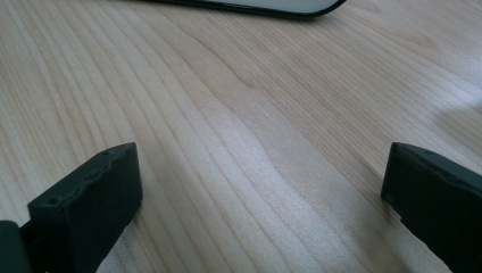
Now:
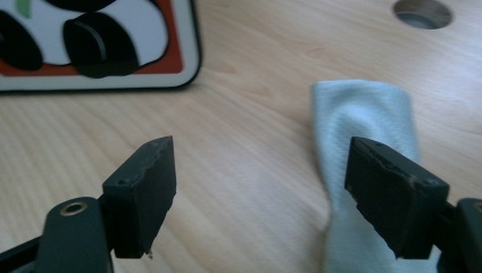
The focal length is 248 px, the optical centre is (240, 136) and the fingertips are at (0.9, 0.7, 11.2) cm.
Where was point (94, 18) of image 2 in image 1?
out of view
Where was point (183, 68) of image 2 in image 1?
out of view
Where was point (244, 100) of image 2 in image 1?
[398, 49]
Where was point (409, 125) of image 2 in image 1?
out of view
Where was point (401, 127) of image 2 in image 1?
out of view
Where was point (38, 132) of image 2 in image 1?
[110, 43]
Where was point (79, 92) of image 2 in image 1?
[163, 2]
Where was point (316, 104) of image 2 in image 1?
out of view
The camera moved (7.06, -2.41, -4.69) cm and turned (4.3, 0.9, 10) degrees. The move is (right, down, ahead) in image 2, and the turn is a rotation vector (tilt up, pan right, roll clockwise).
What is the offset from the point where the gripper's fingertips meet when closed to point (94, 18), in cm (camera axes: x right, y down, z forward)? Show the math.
Match in image 1: out of view, so can't triangulate
Depth by eye ≈ 15.5 cm
Right of the camera = (x − centre x) × depth ÷ focal length = (94 − 240) × 15.5 ÷ 248 = -9.1 cm
Down from the camera = (y − centre y) × depth ÷ focal length = (18 − 136) × 15.5 ÷ 248 = -7.4 cm
Offset = (right, down, depth) − fingertips = (-9.1, -7.4, 15.5) − (0.9, 0.7, 11.2) = (-10.0, -8.1, 4.3) cm
Would the fingertips close on that exact spot? no
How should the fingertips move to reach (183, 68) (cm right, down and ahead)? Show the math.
Match in image 1: out of view, so can't triangulate
Depth by eye ≈ 17.7 cm
Right of the camera = (x − centre x) × depth ÷ focal length = (183 − 240) × 17.7 ÷ 248 = -4.1 cm
Down from the camera = (y − centre y) × depth ÷ focal length = (68 − 136) × 17.7 ÷ 248 = -4.9 cm
Offset = (right, down, depth) − fingertips = (-4.1, -4.9, 17.7) − (0.9, 0.7, 11.2) = (-5.0, -5.6, 6.5) cm
Would the fingertips close on that exact spot? no
